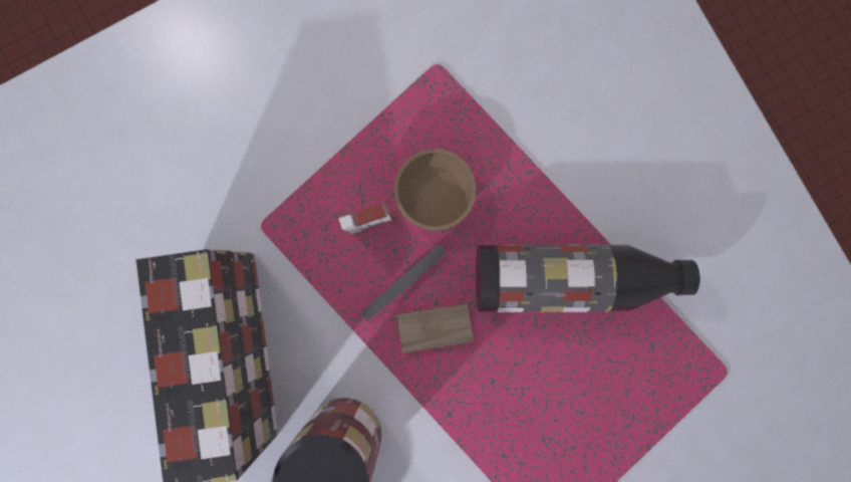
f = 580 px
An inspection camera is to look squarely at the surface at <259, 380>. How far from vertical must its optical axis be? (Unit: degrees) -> 90
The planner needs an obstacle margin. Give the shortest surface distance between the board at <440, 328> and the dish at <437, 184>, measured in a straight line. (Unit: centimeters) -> 6.8
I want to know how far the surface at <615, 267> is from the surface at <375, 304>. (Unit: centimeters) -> 20.3
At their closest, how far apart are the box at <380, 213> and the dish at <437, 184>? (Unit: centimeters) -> 0.9
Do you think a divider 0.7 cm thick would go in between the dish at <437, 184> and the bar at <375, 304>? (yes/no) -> Yes.
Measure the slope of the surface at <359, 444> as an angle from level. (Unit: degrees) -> 90
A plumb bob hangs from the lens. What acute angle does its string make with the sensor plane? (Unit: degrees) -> 87
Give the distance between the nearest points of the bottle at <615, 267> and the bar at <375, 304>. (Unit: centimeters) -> 2.6
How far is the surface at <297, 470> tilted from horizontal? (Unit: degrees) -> 0
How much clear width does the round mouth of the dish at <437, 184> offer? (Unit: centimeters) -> 6.3
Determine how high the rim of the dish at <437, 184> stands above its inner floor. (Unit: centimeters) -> 2.3
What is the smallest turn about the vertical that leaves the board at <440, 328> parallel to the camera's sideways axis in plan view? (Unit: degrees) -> 9
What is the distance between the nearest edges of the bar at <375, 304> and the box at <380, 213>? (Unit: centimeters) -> 4.3
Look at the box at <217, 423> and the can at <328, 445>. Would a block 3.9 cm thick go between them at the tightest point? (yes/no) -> No.
